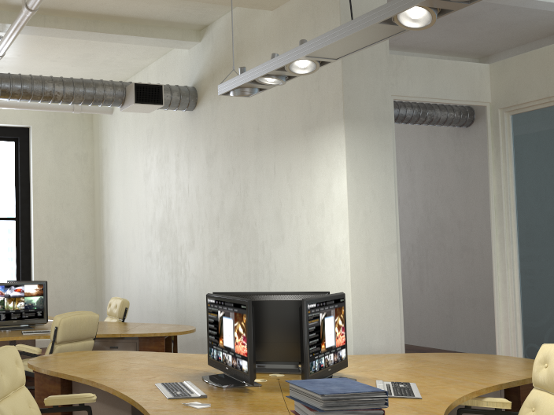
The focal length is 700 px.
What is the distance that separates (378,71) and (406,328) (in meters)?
6.79

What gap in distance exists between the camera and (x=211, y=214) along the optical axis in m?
8.72

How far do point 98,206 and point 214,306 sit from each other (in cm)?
793

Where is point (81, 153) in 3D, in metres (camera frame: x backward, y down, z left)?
(-12.33, -1.00, 3.49)

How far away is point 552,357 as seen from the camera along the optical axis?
441 centimetres

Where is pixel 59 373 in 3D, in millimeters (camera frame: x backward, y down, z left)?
(-4750, 1189, 1514)

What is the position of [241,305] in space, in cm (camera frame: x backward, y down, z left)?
(-431, 59, 21)

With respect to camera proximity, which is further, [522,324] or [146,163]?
[146,163]

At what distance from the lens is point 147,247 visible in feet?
34.0

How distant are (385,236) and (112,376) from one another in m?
3.15

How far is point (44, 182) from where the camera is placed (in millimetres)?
11897

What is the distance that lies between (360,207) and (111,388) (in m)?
3.23

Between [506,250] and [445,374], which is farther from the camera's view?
[506,250]

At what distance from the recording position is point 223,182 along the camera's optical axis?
334 inches

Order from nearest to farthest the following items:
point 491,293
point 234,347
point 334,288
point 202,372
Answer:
point 234,347 < point 202,372 < point 334,288 < point 491,293

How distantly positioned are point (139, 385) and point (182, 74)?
5.87 metres

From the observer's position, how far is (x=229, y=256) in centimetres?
834

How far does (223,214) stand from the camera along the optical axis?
846 cm

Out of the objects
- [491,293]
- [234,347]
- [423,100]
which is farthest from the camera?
[491,293]

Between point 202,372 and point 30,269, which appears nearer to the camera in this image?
point 202,372

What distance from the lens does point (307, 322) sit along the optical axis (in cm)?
423

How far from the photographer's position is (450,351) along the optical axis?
38.8 feet

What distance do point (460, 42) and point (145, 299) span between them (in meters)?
5.72
